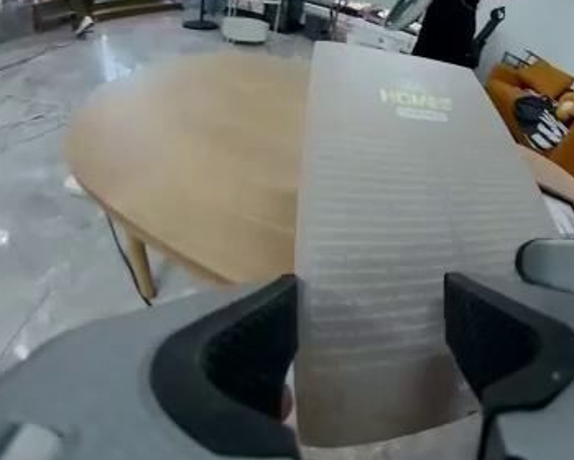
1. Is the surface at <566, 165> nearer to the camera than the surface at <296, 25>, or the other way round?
From the camera's viewpoint, the closer of the surface at <296, 25> and the surface at <566, 165> is the surface at <566, 165>.
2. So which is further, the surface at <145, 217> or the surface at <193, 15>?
Depth comparison of the surface at <145, 217> and the surface at <193, 15>: the farther is the surface at <193, 15>.
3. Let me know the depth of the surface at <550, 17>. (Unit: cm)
Measured from the camera, the surface at <550, 17> is 108.9 cm away.
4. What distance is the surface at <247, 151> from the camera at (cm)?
Measured from the camera, the surface at <247, 151> is 28.2 cm away.
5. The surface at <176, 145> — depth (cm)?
The surface at <176, 145> has a depth from the camera of 27.5 cm.
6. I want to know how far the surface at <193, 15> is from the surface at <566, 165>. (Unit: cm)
The actual distance between the surface at <193, 15> and the surface at <566, 165> is close to 437.3 cm.
